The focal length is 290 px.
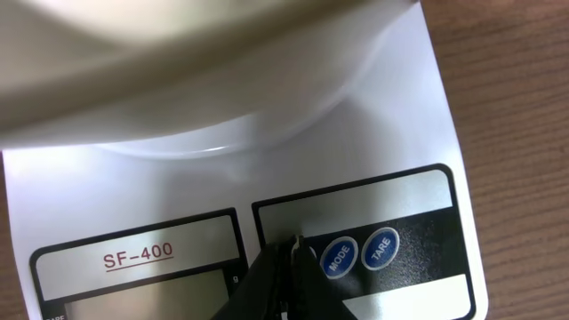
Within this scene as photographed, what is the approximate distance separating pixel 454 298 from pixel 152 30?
0.14 m

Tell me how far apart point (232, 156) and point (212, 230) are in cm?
2.5

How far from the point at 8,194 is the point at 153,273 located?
54 millimetres

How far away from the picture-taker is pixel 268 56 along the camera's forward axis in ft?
0.32

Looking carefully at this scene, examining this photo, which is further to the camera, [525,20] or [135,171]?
[525,20]

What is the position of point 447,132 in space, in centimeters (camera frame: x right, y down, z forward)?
(5.4, -0.9, 9.7)

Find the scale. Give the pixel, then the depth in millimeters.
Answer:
(427,133), 97 millimeters

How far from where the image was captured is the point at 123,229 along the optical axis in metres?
0.09

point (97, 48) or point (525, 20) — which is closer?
point (97, 48)

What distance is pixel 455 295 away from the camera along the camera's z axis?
0.321 ft

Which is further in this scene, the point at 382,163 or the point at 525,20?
the point at 525,20

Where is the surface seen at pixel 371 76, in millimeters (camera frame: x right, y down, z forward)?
(29, -28, 98)

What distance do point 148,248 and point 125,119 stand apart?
0.141ft

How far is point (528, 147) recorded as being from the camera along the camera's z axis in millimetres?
118

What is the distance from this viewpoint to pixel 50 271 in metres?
0.09

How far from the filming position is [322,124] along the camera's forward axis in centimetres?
9.6

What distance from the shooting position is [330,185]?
9.5cm

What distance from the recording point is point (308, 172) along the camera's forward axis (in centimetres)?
9.5
